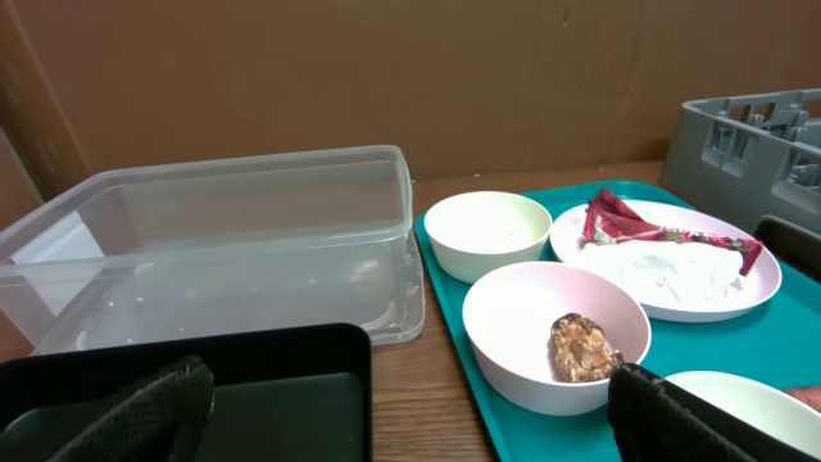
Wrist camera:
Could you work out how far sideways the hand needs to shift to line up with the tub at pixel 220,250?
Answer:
left: 5.1 in
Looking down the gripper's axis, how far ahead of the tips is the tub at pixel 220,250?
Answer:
about 6.9 in
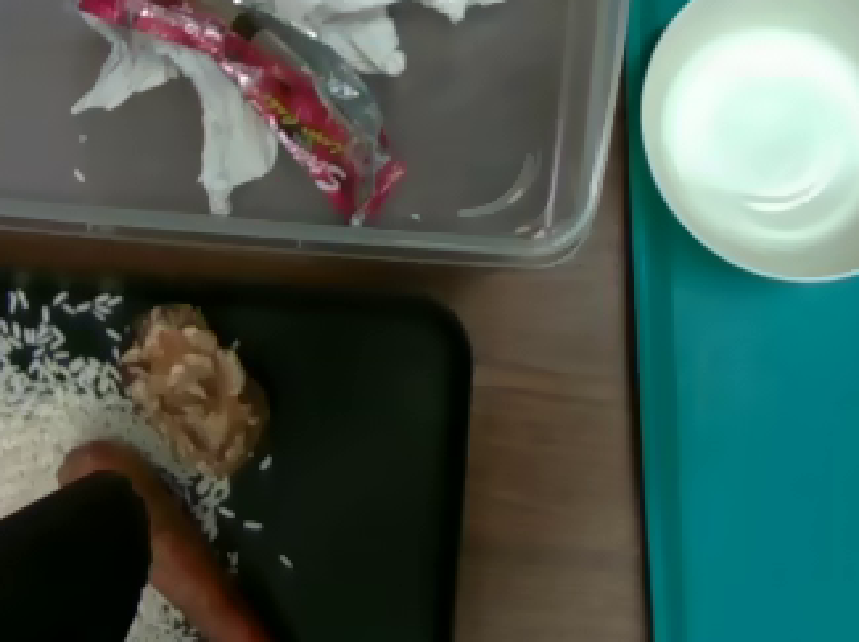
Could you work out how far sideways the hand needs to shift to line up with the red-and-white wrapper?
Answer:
left: 4.4 in
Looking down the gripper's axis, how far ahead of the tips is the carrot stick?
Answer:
about 6.2 in
